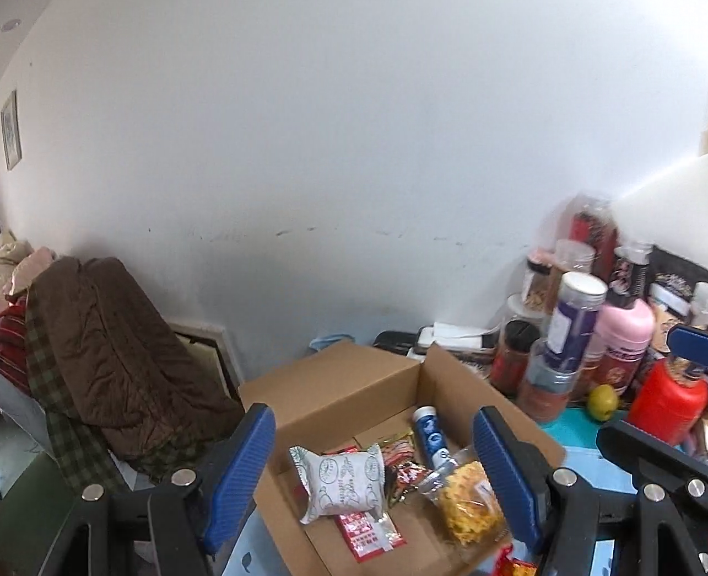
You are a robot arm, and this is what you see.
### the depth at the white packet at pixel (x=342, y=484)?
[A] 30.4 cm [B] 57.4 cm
A

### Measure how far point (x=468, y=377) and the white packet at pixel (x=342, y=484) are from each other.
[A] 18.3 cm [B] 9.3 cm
A

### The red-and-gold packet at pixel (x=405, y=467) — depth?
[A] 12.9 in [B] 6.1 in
A

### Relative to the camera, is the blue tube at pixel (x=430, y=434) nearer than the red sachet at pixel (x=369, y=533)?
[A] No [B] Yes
A

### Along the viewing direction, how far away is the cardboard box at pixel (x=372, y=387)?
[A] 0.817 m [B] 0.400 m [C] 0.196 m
B

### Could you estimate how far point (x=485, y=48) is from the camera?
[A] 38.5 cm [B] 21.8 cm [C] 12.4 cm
A

